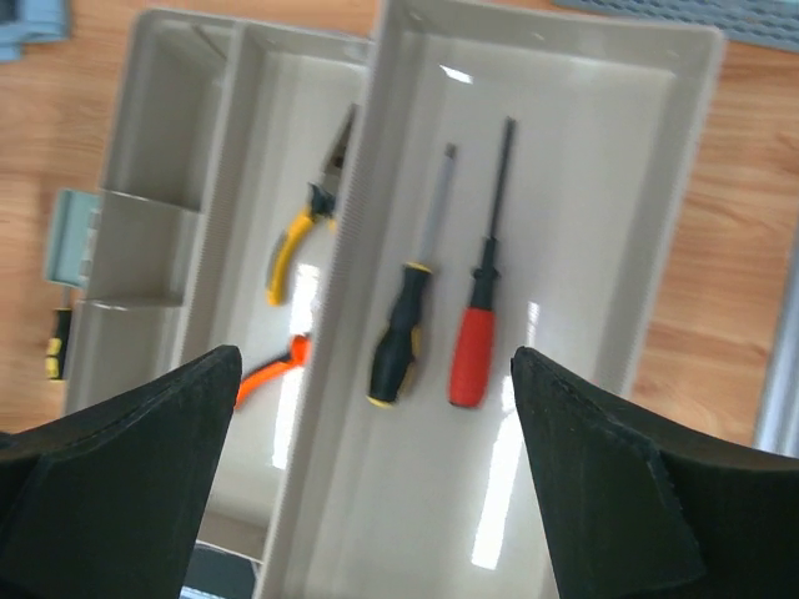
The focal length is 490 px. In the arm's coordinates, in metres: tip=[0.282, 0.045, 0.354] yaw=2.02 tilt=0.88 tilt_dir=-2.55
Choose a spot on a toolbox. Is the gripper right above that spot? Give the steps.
Toolbox: pixel (406, 499)
Going straight down, the gripper lands at: (424, 328)
Error right in the picture: about -0.011 m
Error up in the picture: about -0.105 m
Picture right, in the arm's axes = (cos(yaw), sin(yaw)) = (cos(2.02), sin(2.02)) = (-0.434, 0.901)
Picture up, in the arm's axes = (-sin(yaw), cos(yaw)) = (-0.901, -0.434)
Move = error right * picture right + error up * picture up = -0.011 * (-0.434, 0.901) + (-0.105) * (-0.901, -0.434) = (0.099, 0.036) m
Goal = tip + move = (0.282, 0.045) + (0.099, 0.036) = (0.381, 0.081) m
Distance to move = sqrt(0.099^2 + 0.036^2) = 0.105 m
Lined up (within 0.02 m)? 0.105 >= 0.02, so no
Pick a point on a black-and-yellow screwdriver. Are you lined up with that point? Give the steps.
Black-and-yellow screwdriver: pixel (392, 362)
Going straight down, the gripper lands at: (424, 328)
Error right in the picture: about -0.016 m
Error up in the picture: about -0.018 m
Picture right, in the arm's axes = (cos(yaw), sin(yaw)) = (cos(2.02), sin(2.02)) = (-0.434, 0.901)
Picture up, in the arm's axes = (-sin(yaw), cos(yaw)) = (-0.901, -0.434)
Move = error right * picture right + error up * picture up = -0.016 * (-0.434, 0.901) + (-0.018) * (-0.901, -0.434) = (0.023, -0.007) m
Goal = tip + move = (0.282, 0.045) + (0.023, -0.007) = (0.305, 0.038) m
Distance to move = sqrt(0.023^2 + (-0.007)^2) = 0.024 m
Lined up (within 0.02 m)? 0.024 >= 0.02, so no
